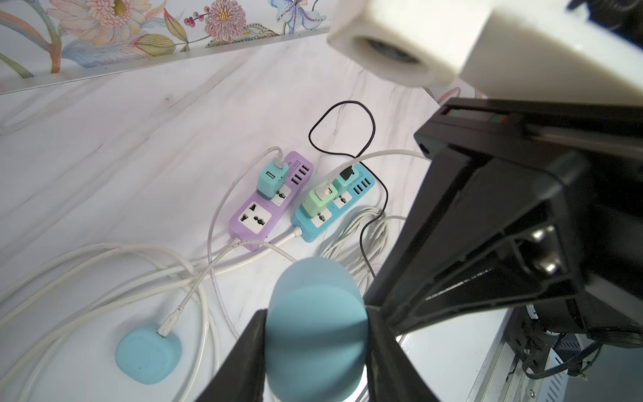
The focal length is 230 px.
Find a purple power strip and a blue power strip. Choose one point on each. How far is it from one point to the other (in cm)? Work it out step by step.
Purple power strip: pixel (253, 221), depth ≈ 30.7 cm
Blue power strip: pixel (315, 225), depth ≈ 33.1 cm
Difference across the image ≈ 8.5 cm
Depth difference = 33.1 − 30.7 = 2.4 cm
Straight-line distance = √(difference across the image² + depth difference²) = √(8.5² + 2.4²) = 8.8 cm
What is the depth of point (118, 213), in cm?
29.0
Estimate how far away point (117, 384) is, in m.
0.226
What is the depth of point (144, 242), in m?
0.285
